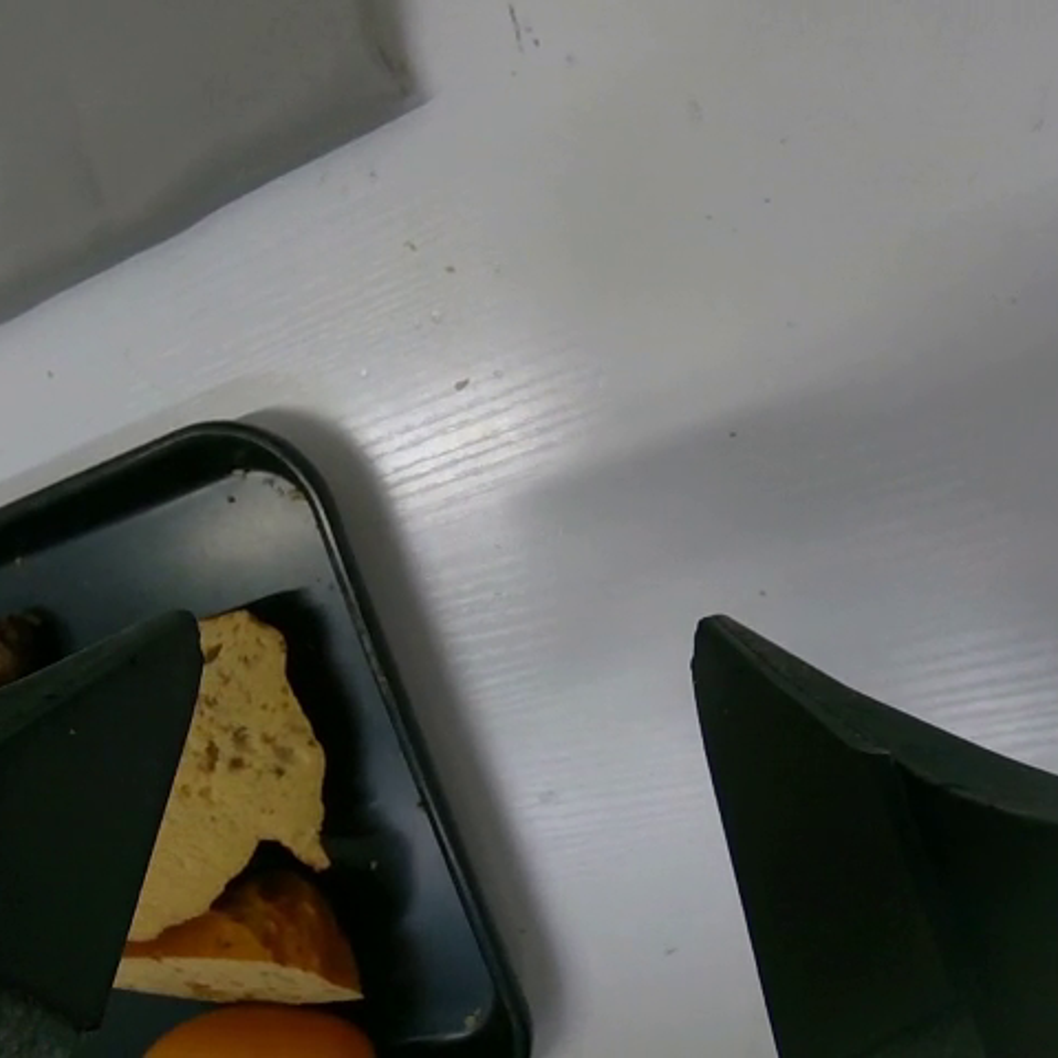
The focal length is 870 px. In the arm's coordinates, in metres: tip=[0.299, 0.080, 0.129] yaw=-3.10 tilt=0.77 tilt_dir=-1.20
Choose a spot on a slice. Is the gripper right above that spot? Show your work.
Slice: at (272, 946)
Going straight down, the gripper lands at: (573, 532)
Error right in the picture: about -0.080 m
Error up in the picture: about -0.124 m
Picture right, in the arm's axes = (cos(yaw), sin(yaw)) = (cos(-3.10), sin(-3.10)) = (-0.999, -0.042)
Picture up, in the arm's axes = (-sin(yaw), cos(yaw)) = (0.042, -0.999)
Move = error right * picture right + error up * picture up = -0.080 * (-0.999, -0.042) + (-0.124) * (0.042, -0.999) = (0.075, 0.127) m
Goal = tip + move = (0.299, 0.080) + (0.075, 0.127) = (0.374, 0.207) m
Distance to move = sqrt(0.075^2 + 0.127^2) = 0.147 m
Lined up (within 0.02 m)? 0.147 >= 0.02, so no
